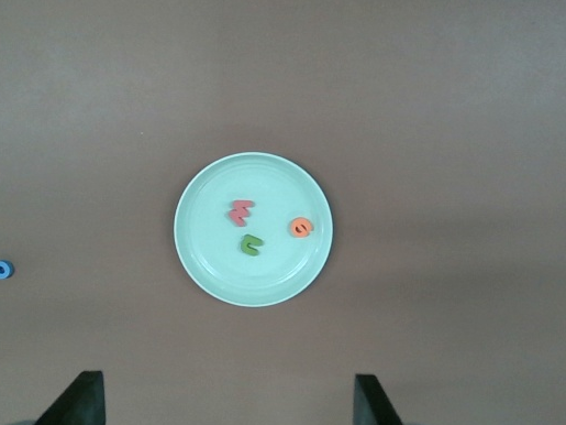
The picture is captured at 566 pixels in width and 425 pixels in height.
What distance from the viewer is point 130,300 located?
0.57 metres

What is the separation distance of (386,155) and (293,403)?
0.37 meters

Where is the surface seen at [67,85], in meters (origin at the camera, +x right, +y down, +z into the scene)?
(-0.268, -0.158, 0.519)

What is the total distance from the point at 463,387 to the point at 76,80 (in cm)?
66.5

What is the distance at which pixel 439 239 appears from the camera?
1.867 ft

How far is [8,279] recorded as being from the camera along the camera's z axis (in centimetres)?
56.0

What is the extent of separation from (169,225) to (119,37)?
23.7cm

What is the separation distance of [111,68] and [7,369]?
450mm

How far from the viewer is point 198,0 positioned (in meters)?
0.51

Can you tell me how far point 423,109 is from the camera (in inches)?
21.23

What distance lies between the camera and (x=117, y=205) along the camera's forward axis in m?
0.55

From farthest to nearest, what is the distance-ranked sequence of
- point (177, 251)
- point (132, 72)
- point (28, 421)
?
point (28, 421) → point (177, 251) → point (132, 72)

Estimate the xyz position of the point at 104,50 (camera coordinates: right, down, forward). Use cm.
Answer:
(-21.8, -19.8, 51.3)

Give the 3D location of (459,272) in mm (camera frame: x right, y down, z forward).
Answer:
(237, 81, 578)

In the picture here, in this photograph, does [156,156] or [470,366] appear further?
[470,366]

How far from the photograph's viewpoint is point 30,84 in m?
0.52

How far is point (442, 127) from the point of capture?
544 millimetres

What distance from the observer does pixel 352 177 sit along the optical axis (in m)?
0.55

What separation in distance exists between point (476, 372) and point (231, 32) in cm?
56.3

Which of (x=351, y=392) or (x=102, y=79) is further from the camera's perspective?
(x=351, y=392)

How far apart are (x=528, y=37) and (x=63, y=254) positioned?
648mm

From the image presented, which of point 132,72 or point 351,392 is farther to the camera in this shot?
point 351,392

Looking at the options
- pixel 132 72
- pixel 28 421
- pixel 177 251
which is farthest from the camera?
pixel 28 421
